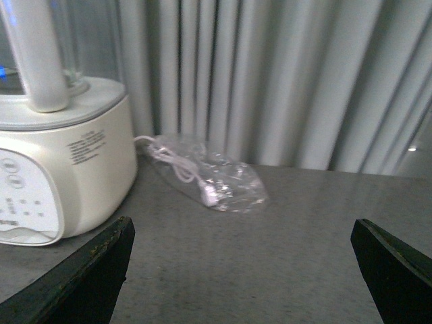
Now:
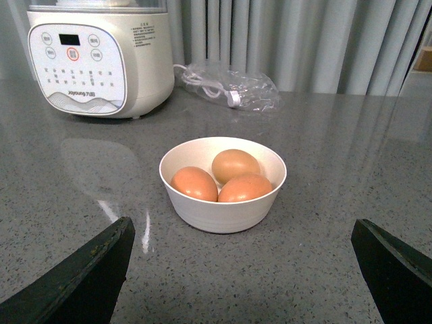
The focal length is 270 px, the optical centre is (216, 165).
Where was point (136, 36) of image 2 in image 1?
[74, 152]
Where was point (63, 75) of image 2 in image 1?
out of view
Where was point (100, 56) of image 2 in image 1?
[21, 183]
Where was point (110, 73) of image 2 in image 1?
[37, 202]
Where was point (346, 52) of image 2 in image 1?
[339, 129]
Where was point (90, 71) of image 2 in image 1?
[8, 199]
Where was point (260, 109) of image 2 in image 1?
[240, 211]
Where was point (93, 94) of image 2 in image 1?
[15, 223]
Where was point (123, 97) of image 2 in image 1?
[58, 228]
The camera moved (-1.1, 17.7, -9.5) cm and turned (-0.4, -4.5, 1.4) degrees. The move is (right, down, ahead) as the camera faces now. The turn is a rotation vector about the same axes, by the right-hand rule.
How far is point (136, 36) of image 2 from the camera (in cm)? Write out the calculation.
Same point in image 1: (74, 152)
Lens distortion: small
Without the rotation = (74, 152) rotated by (0.4, 4.5, -1.4) degrees = (100, 154)
Shift in y = 154 - 36 = 118 px
Pixels from centre = 154 - 165 = -11 px
Depth = (focal length × move down - pixels from centre × move ahead) / shift = (270 × 17.7 - (-11) × (-9.5)) / 118 = (4779 - 104.5) / 118 = 4674.5 / 118 = 39.6 cm
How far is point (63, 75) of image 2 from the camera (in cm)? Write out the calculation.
Same point in image 1: out of view, so can't triangulate
Depth by eye ≈ 40.3 cm
